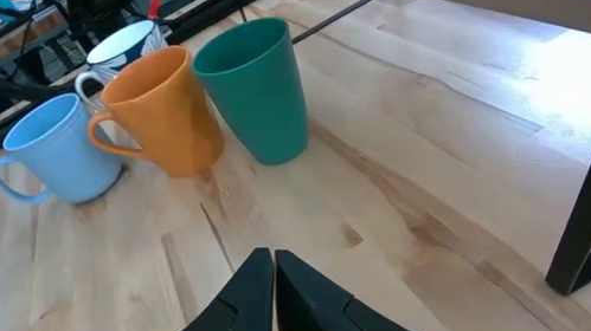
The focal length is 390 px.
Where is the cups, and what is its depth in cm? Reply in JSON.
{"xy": [164, 106], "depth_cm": 32.1}
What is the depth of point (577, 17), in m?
0.12
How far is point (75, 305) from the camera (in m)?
0.32
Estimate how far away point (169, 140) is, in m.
0.34
